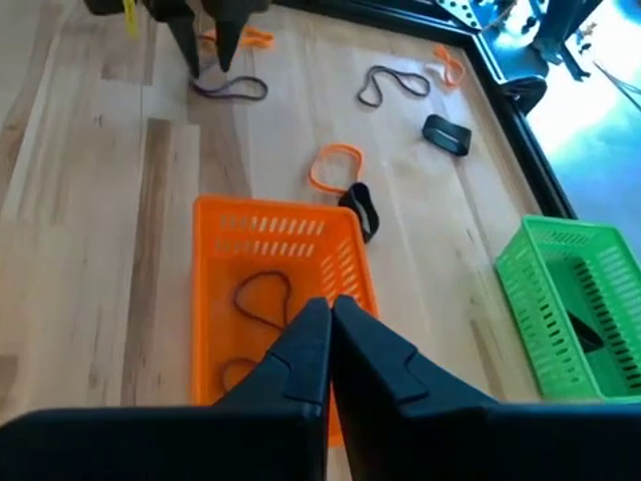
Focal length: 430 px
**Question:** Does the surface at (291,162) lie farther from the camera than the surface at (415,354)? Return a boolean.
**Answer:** true

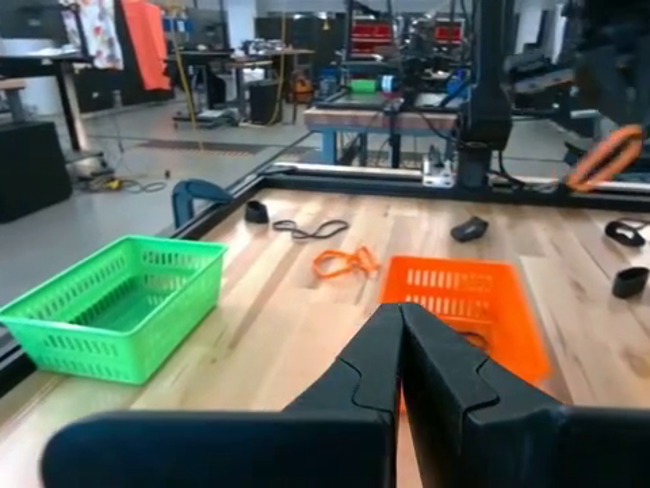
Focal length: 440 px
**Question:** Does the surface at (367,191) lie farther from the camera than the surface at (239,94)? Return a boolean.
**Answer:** false

